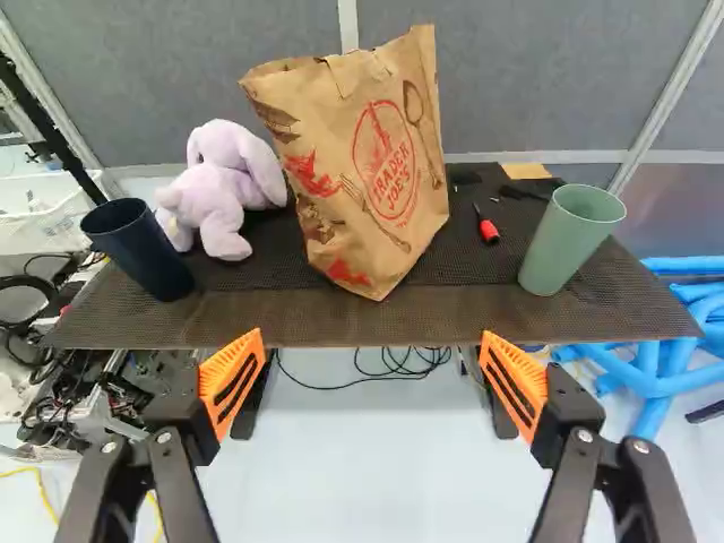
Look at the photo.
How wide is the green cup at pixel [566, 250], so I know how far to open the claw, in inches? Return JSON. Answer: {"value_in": 3.6}
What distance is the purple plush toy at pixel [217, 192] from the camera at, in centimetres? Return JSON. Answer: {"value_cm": 52.6}
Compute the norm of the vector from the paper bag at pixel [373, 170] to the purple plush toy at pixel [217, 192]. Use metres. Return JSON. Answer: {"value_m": 0.318}
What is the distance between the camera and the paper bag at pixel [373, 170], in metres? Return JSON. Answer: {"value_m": 0.437}
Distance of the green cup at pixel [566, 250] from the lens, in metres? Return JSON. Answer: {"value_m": 0.392}
